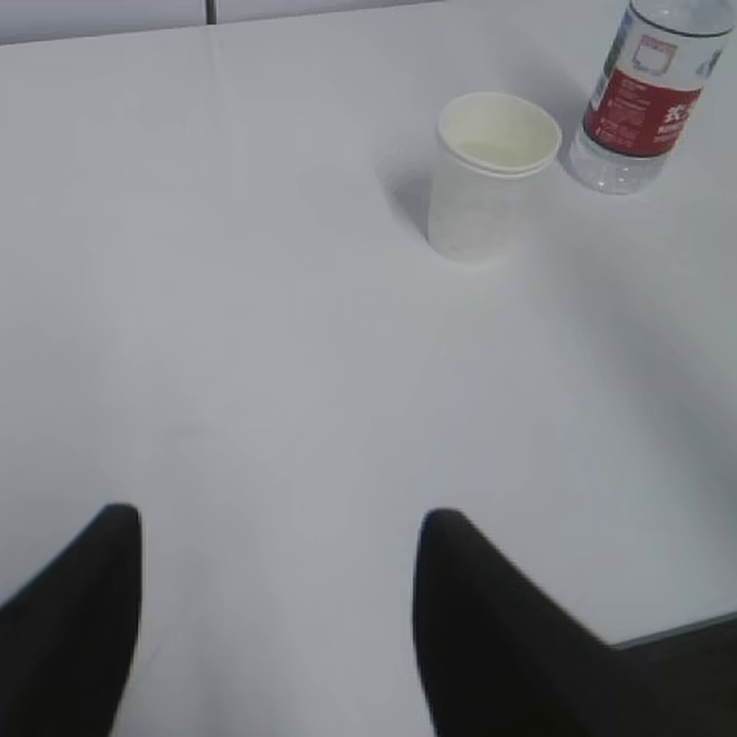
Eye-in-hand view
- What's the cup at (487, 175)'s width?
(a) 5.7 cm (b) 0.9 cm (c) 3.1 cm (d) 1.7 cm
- (a) 5.7 cm
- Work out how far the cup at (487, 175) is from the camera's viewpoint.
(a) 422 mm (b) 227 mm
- (a) 422 mm
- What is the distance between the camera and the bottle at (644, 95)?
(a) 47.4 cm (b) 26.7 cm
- (a) 47.4 cm
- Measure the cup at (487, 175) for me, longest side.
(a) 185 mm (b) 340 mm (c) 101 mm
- (c) 101 mm
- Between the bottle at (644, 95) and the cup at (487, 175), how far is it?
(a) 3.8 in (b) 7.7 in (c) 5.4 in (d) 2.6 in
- (c) 5.4 in
